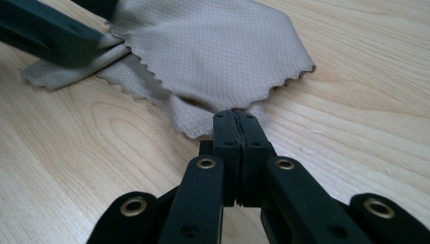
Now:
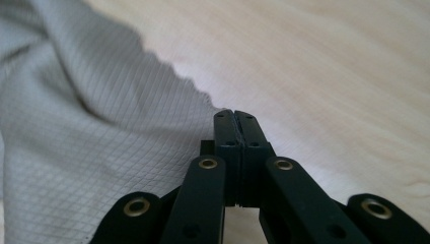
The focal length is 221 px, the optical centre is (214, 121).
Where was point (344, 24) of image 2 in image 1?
[411, 16]
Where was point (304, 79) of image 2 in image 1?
[385, 54]
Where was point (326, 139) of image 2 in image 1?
[418, 94]
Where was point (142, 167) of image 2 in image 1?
[266, 113]
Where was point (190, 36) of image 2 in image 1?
hidden
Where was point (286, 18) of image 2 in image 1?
[358, 16]
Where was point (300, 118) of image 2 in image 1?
[389, 80]
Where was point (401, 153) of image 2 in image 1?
out of view
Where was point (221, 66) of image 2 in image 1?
[313, 48]
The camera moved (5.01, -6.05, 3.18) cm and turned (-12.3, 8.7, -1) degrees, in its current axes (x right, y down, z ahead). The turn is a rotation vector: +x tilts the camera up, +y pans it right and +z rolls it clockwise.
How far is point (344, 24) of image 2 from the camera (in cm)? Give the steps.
Same point in image 1: (411, 16)
Lens distortion: small
With the camera's turn undone = (411, 16) rotated by (12.3, -8.7, 1) degrees = (379, -28)
Disparity in y = -28 - 24 = -52 px
Pixels from centre = -28 - 121 = -149 px
Depth = (focal length * move down - pixels from centre * move ahead) / disparity = (221 * (-6.05) - (-149) * 3.18) / (-52) = (-1337.05 - (-473.82)) / (-52) = -863.23 / (-52) = 16.6 cm
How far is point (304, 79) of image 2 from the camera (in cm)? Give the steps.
Same point in image 1: (385, 54)
Lens distortion: small
With the camera's turn undone = (385, 54) rotated by (12.3, -8.7, 1) degrees = (350, 11)
Disparity in y = 11 - 79 = -68 px
Pixels from centre = 11 - 121 = -110 px
Depth = (focal length * move down - pixels from centre * move ahead) / disparity = (221 * (-6.05) - (-110) * 3.18) / (-68) = (-1337.05 - (-349.8)) / (-68) = -987.25 / (-68) = 14.5 cm
